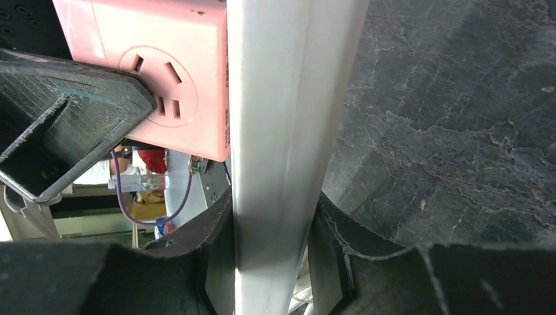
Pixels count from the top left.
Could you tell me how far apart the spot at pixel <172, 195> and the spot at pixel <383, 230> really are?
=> about 0.818 meters
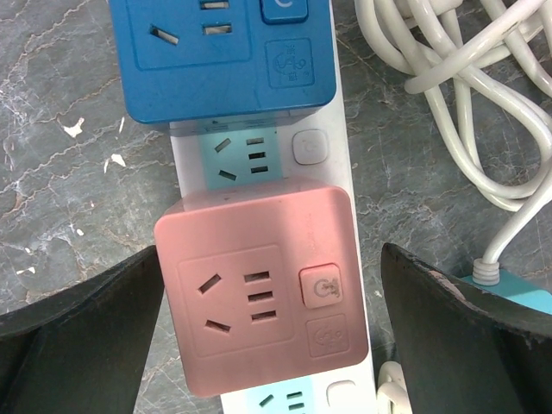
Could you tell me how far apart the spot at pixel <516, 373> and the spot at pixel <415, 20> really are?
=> about 0.142 meters
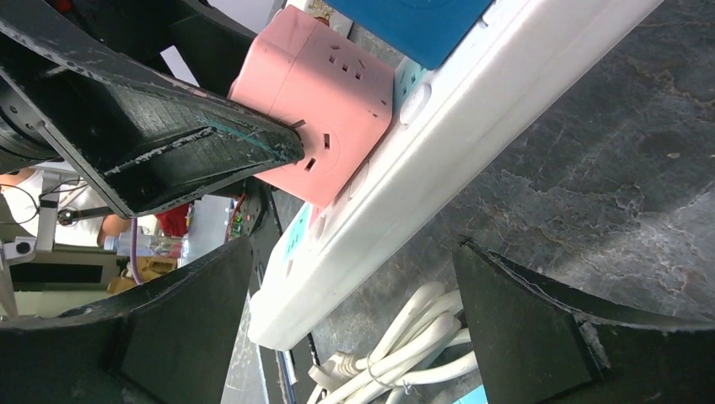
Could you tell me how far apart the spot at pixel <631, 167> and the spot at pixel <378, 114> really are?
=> about 0.113 meters
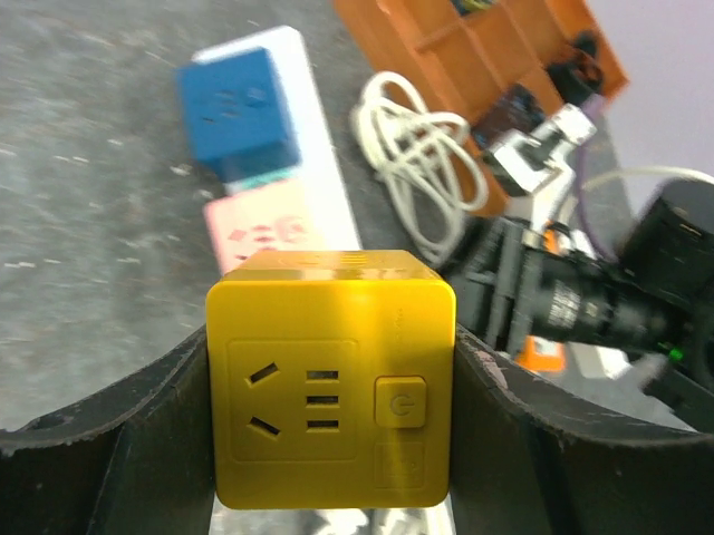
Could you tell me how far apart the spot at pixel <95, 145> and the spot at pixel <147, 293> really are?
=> about 0.107 meters
